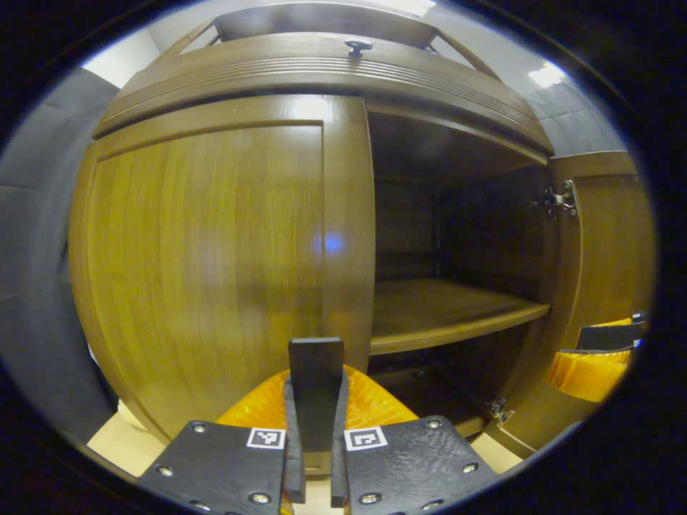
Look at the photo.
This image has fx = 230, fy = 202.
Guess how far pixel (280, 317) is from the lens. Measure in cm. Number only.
13.6

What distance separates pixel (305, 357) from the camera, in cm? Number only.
9.9

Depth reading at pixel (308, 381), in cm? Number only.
9.8

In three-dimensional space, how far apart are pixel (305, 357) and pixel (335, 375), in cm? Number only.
1.9

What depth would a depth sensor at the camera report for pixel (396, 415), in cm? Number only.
6.9

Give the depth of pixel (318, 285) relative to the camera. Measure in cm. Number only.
13.7

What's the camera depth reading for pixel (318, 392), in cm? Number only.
9.7

